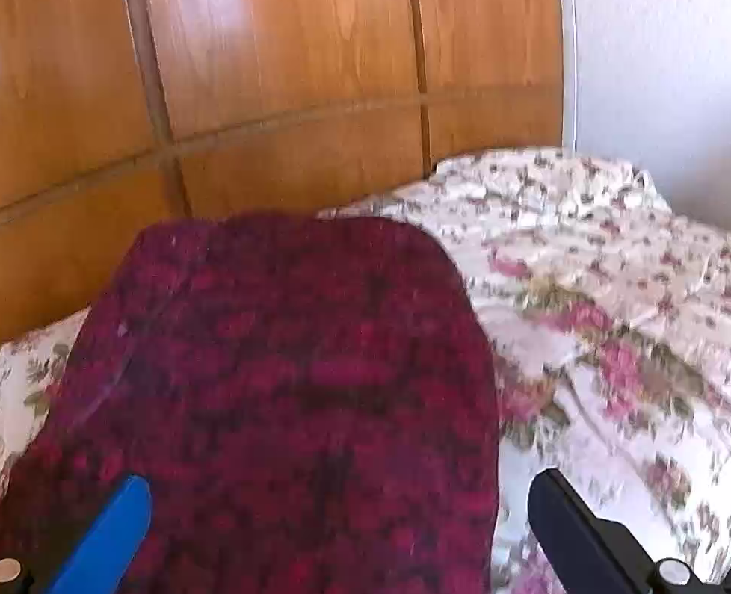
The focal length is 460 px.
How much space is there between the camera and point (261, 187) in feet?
2.138

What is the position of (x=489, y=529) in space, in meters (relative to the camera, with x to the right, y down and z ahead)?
(0.051, 0.091, 0.164)

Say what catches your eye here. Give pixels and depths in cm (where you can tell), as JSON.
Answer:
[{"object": "dark red knitted sweater", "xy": [294, 444], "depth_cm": 17.0}, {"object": "white wall", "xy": [711, 33]}]

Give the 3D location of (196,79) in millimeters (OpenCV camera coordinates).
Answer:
(-214, -292, 534)

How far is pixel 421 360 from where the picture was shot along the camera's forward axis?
0.211m

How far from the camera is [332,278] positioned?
24.6 cm

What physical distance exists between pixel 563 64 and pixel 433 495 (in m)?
1.002

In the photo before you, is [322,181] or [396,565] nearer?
[396,565]

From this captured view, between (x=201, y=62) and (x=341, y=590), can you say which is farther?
(x=201, y=62)

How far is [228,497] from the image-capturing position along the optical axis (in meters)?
0.153

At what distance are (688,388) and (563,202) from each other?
39.3 centimetres

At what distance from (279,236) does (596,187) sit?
1.908 feet

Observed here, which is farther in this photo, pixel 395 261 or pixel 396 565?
pixel 395 261

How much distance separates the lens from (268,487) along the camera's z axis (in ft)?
0.514

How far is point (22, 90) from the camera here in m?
0.411

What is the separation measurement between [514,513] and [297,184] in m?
0.569

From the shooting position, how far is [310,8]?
566 millimetres

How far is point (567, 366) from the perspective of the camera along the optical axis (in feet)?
1.091
